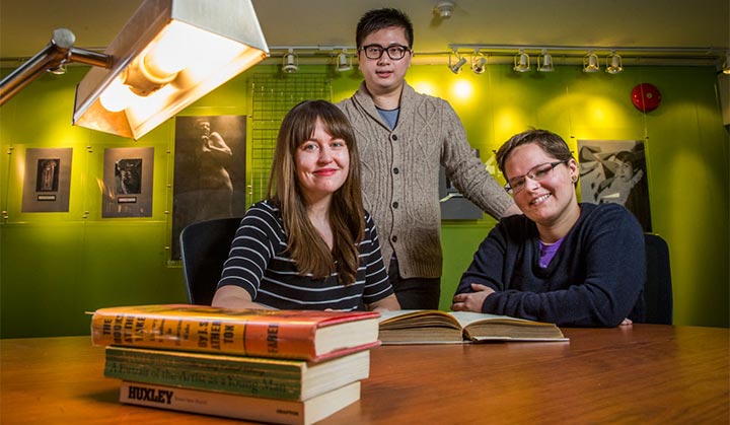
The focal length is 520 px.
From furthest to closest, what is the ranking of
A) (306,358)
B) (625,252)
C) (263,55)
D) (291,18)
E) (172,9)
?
1. (291,18)
2. (625,252)
3. (263,55)
4. (172,9)
5. (306,358)

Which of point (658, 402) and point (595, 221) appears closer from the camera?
point (658, 402)

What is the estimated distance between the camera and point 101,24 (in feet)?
11.3

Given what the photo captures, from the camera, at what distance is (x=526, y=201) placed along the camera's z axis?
141 centimetres

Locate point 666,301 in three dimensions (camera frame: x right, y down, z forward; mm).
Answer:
(857, 253, 1463)

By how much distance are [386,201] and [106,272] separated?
286cm

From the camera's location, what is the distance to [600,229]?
1.33 m

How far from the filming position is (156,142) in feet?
12.9

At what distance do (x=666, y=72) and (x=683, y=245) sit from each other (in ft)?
4.68

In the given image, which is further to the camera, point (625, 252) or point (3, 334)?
point (3, 334)

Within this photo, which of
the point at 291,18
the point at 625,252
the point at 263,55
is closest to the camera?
the point at 263,55

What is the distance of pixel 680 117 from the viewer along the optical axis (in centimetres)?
419

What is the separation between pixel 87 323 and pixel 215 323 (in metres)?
3.94

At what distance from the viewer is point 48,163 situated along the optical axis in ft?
13.0

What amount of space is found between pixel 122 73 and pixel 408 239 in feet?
4.44

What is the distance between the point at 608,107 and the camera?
4.12m

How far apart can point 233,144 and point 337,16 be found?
123 cm

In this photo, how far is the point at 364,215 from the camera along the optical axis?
1.46m

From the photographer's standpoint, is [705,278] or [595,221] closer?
[595,221]

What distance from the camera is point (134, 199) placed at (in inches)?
153

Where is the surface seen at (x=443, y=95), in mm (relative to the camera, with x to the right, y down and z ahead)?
(617, -915, 4043)

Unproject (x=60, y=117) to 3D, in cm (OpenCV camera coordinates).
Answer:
(-237, -74, 400)

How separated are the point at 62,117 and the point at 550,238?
393 cm
